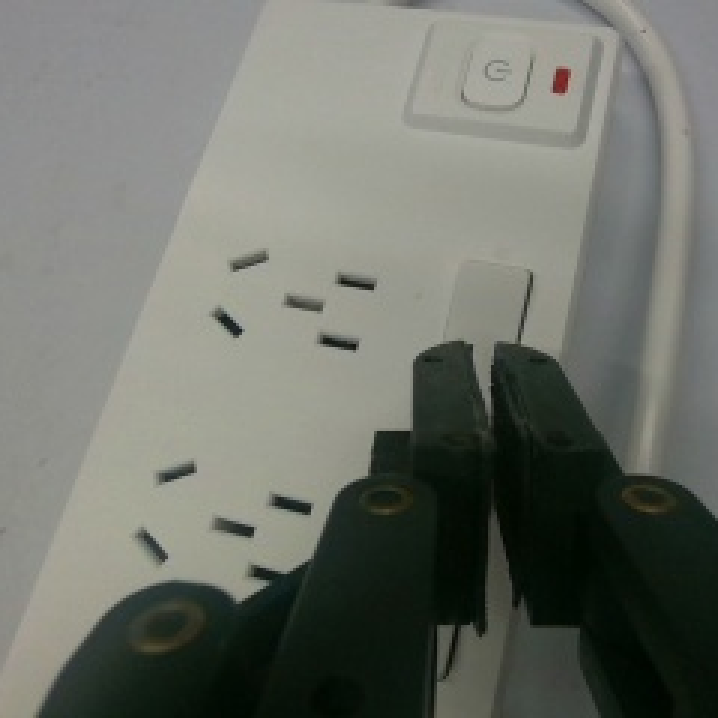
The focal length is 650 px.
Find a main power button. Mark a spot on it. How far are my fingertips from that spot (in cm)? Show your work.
Where the fingertips would meet: pixel (475, 396), depth: about 11.2 cm
Main power button: pixel (498, 70), depth: about 13.7 cm
Ahead = object depth - fingertip depth = 13.7 - 11.2 = 2.5 cm
Right of the fingertips: about 0.7 cm
Down from the fingertips: about -6.7 cm
Straight-line distance = sqrt(ahead^2 + right^2 + down^2) = sqrt(2.5^2 + 0.7^2 + (-6.7)^2) = 7.2 cm
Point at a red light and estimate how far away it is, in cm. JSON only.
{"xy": [563, 70], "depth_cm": 13.6}
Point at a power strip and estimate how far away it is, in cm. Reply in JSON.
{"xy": [384, 228], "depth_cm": 13.2}
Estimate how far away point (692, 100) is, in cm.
16.0
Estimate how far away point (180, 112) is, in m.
0.178
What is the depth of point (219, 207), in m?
0.138
